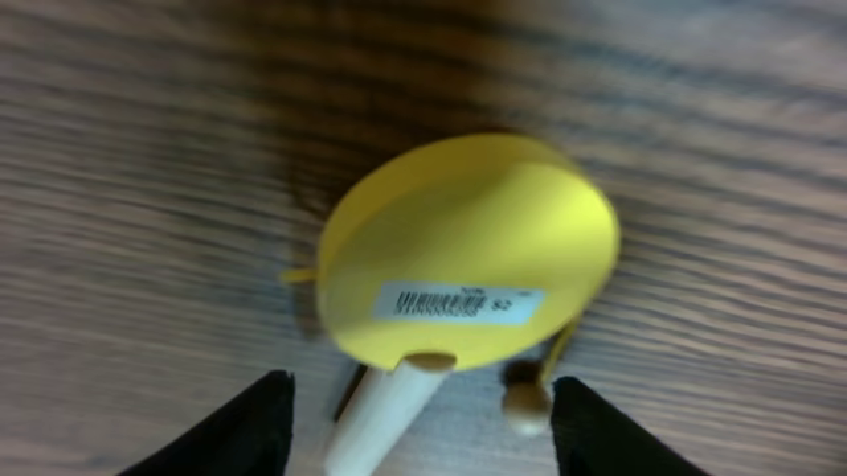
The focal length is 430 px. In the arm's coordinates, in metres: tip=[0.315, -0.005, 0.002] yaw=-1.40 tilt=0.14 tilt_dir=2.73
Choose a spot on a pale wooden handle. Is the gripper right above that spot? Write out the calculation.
Pale wooden handle: at (384, 417)
Where the gripper would land: (421, 391)
Offset right in the image ≈ -0.008 m
Offset up in the image ≈ -0.003 m
Image right, in the arm's axes = (cos(yaw), sin(yaw)) = (cos(-1.40), sin(-1.40)) = (0.170, -0.985)
Image up, in the arm's axes = (-sin(yaw), cos(yaw)) = (0.985, 0.170)
Move = offset right × image right + offset up × image up = -0.008 × (0.170, -0.985) + (-0.003) × (0.985, 0.170) = (-0.004, 0.007) m
New position = tip + move = (0.315, -0.005) + (-0.004, 0.007) = (0.311, 0.002) m
Length of the move = √((-0.004)² + 0.007²) = 0.008 m
Lined up (within 0.02 m)? 0.008 < 0.02, so yes
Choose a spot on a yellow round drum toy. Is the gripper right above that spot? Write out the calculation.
Yellow round drum toy: at (470, 265)
Where the gripper would land: (421, 391)
Offset right in the image ≈ 0.008 m
Offset up in the image ≈ 0.041 m
Image right, in the arm's axes = (cos(yaw), sin(yaw)) = (cos(-1.40), sin(-1.40)) = (0.170, -0.985)
Image up, in the arm's axes = (-sin(yaw), cos(yaw)) = (0.985, 0.170)
Move = offset right × image right + offset up × image up = 0.008 × (0.170, -0.985) + 0.041 × (0.985, 0.170) = (0.042, -0.001) m
New position = tip + move = (0.315, -0.005) + (0.042, -0.001) = (0.357, -0.006) m
Length of the move = √(0.042² + (-0.001)²) = 0.042 m
Lined up (within 0.02 m)? 0.042 ≥ 0.02, so no
